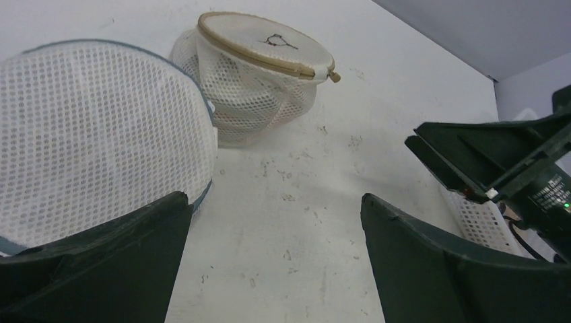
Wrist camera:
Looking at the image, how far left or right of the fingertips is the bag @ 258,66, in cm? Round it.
Left by 2 centimetres.
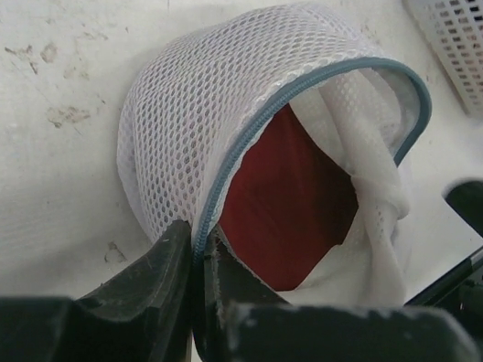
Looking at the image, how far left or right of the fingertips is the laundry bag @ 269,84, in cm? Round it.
Right by 2 centimetres.
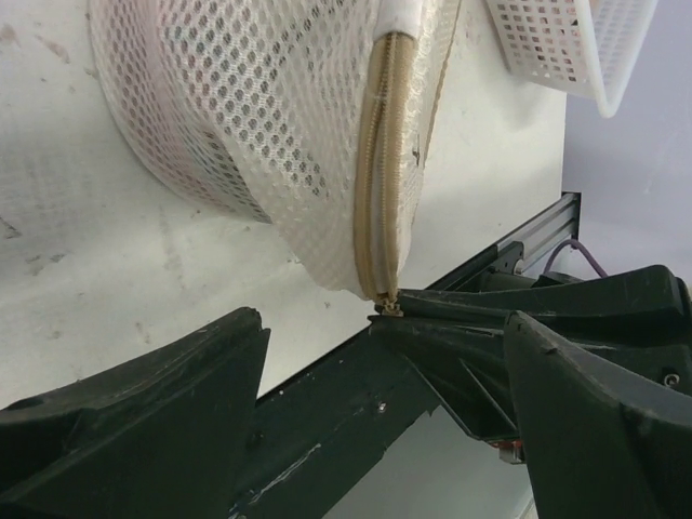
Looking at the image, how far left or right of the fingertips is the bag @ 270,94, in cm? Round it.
Left by 4 centimetres.
